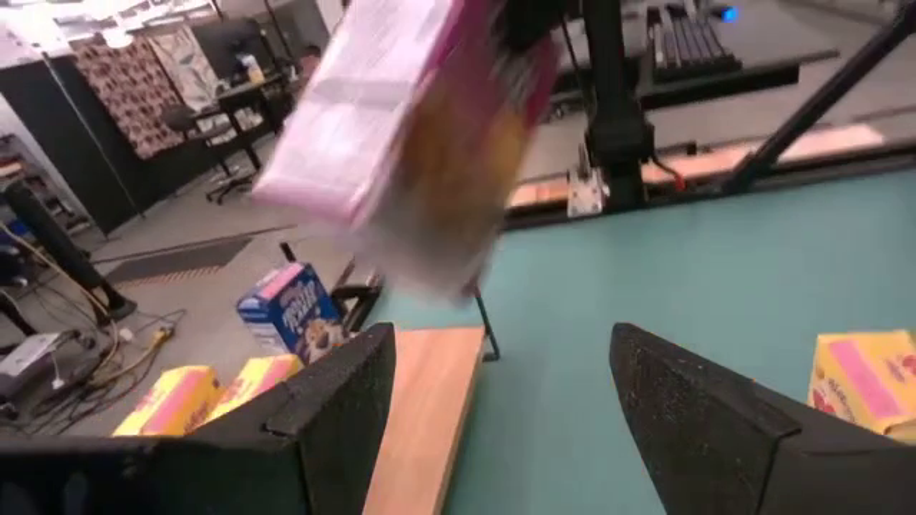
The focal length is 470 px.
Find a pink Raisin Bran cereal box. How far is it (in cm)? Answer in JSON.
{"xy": [398, 155], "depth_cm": 16.0}
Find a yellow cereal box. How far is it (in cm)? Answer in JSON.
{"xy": [863, 374], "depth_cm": 24.0}
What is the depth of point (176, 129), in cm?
489.6
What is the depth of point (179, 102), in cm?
509.5
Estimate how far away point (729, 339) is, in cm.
43.8
